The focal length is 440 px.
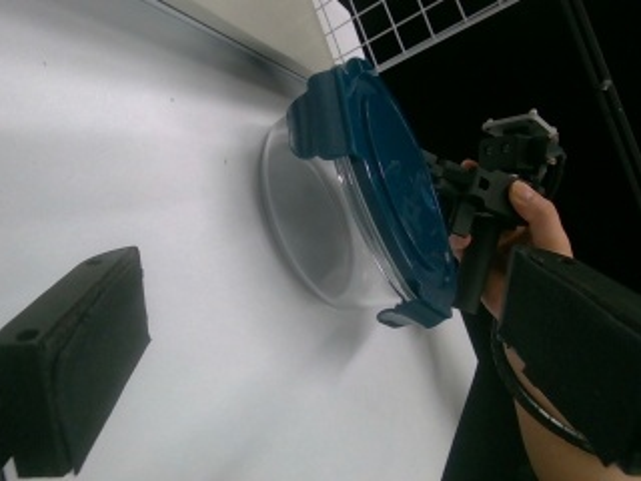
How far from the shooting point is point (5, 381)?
0.186ft

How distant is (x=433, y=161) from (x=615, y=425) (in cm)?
28.3

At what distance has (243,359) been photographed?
0.597ft

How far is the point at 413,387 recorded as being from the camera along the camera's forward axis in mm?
355

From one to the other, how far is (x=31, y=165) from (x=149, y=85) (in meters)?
0.076

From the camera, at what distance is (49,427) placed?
0.059 metres

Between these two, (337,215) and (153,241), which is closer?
(153,241)

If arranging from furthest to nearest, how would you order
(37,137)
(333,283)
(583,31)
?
(583,31) → (333,283) → (37,137)

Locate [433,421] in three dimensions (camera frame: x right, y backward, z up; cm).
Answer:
(9.3, -37.1, -15.1)

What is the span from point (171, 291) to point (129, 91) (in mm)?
83

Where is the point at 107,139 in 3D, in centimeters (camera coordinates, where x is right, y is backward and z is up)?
(-7.8, -15.1, 3.7)

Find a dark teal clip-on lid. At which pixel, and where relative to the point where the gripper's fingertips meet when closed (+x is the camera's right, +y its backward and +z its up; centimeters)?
(397, 189), offset (3.9, -10.6, 3.3)

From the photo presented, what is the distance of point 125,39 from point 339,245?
0.441 feet

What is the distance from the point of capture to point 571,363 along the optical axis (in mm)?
79

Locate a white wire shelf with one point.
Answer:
[397,25]

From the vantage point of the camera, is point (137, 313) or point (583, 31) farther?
point (583, 31)

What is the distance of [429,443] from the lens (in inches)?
13.76

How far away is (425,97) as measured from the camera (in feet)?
3.971

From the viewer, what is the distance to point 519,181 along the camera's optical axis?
0.336 metres
